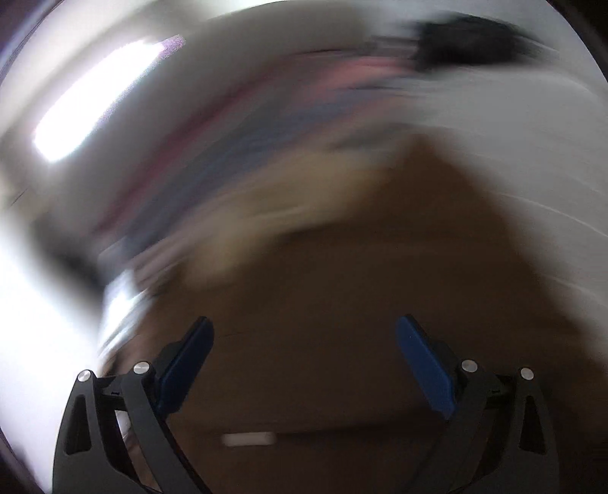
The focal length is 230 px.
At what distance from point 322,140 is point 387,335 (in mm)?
307

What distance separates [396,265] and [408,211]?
61mm

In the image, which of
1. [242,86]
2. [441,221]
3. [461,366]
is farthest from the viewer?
[242,86]

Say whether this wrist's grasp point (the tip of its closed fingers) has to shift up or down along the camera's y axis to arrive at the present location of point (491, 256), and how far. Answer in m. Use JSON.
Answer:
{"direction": "up", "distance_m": 0.033}

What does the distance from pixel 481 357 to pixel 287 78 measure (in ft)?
1.34

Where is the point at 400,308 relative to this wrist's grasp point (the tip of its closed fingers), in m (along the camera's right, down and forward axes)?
(0.074, 0.008, 0.044)

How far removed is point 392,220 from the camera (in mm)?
224

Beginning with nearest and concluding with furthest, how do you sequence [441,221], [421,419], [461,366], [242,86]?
[461,366], [421,419], [441,221], [242,86]

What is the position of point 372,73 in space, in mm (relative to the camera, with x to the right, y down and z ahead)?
(110, -301, 297)

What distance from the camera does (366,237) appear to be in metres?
0.23

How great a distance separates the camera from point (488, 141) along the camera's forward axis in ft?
0.75

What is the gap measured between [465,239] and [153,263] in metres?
0.50

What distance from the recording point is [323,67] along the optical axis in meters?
0.28

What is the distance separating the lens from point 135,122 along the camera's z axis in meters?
0.25

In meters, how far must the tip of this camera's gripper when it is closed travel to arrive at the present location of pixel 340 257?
0.11

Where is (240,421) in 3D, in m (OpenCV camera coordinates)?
(-0.061, 0.156, 0.170)

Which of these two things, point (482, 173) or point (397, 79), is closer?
point (482, 173)

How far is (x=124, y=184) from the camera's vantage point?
300 mm

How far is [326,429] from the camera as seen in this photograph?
0.13 meters

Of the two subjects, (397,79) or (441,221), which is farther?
(397,79)

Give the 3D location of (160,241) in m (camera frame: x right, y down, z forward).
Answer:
(-0.273, -0.021, 0.379)

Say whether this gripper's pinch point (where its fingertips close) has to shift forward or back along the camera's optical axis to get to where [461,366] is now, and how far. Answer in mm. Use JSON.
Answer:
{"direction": "back", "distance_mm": 65}

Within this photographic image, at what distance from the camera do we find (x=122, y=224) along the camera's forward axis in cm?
33.7

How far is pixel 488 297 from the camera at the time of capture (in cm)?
13.9

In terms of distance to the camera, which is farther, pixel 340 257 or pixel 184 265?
pixel 184 265

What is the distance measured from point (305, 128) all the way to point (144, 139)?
0.26 metres

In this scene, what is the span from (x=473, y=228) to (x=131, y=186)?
1.589 feet
